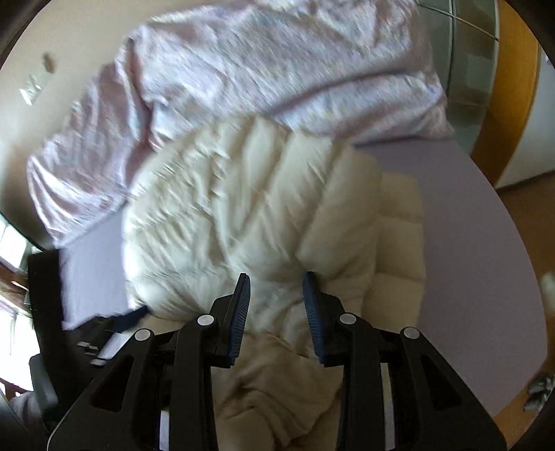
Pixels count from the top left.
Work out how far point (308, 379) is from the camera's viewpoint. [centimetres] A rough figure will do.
11 centimetres
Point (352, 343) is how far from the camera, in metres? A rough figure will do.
0.06 metres
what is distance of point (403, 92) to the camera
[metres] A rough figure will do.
0.26 metres
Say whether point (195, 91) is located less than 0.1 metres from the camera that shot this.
No
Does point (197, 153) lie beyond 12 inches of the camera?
No
